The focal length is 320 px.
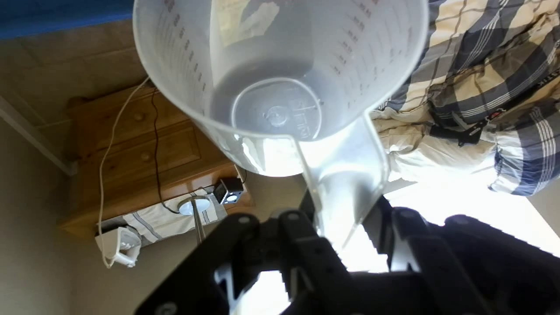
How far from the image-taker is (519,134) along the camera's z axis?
50.02 inches

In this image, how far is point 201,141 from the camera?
54.94 inches

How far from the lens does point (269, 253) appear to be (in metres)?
0.120

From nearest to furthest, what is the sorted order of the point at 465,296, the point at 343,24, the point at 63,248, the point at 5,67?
the point at 465,296
the point at 343,24
the point at 5,67
the point at 63,248

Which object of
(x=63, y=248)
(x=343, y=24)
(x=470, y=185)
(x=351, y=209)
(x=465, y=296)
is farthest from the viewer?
(x=470, y=185)

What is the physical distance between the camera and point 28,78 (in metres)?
1.403

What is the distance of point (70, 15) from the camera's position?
0.359 metres

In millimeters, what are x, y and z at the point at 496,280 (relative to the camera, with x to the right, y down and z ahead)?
(80, 45, 120)

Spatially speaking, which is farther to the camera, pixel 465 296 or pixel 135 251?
pixel 135 251

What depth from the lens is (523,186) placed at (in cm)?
148.8

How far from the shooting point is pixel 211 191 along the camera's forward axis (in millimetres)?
1422

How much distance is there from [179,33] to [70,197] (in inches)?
75.65

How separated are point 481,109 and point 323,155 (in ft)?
4.546

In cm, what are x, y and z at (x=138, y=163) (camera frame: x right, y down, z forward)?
(-60.7, 1.4, 135.1)

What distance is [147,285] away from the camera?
157.6cm

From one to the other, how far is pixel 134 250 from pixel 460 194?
71.32 inches

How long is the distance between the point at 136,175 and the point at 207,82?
4.050 feet

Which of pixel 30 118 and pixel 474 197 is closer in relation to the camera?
pixel 30 118

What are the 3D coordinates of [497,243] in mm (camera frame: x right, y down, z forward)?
(73, 28, 109)

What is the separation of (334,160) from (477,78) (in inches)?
53.03

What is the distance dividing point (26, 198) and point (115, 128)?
1.570 ft

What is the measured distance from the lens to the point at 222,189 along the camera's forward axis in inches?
53.84

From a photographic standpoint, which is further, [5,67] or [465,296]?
[5,67]
